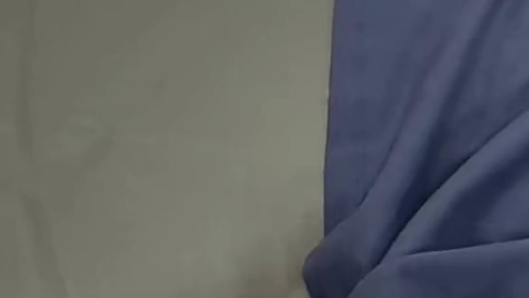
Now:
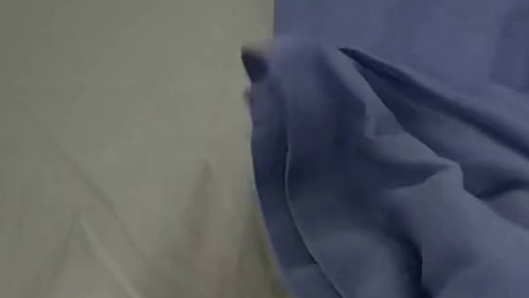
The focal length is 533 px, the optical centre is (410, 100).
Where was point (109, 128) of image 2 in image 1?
[221, 2]
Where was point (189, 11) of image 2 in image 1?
out of view
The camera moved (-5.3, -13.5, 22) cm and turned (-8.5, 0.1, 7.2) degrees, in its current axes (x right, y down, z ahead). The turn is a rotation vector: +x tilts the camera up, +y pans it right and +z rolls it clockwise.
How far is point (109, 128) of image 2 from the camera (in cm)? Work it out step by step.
Same point in image 1: (221, 2)
Lens distortion: too large to triangulate
Depth ≈ 19.0 cm
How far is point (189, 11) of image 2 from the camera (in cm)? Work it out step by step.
Same point in image 1: out of view, so can't triangulate
Depth ≈ 23.4 cm
